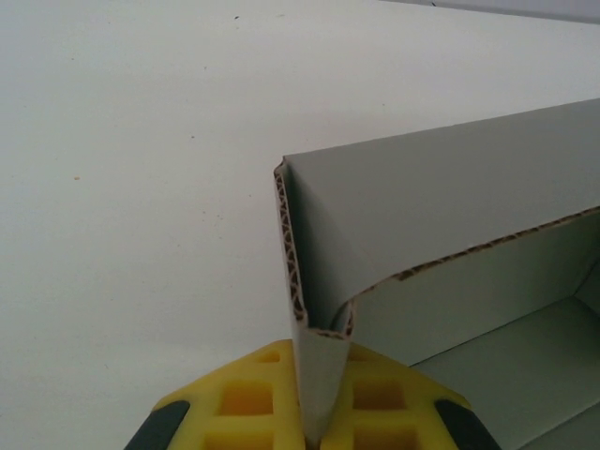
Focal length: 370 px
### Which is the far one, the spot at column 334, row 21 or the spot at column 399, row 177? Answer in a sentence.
Given the spot at column 334, row 21 and the spot at column 399, row 177, the farther one from the lens is the spot at column 334, row 21.

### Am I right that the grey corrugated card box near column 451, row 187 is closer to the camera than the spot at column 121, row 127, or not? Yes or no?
Yes

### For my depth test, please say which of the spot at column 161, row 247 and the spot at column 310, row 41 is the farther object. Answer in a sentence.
Between the spot at column 161, row 247 and the spot at column 310, row 41, the one lying at greater depth is the spot at column 310, row 41.

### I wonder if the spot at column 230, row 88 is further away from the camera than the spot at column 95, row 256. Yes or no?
Yes

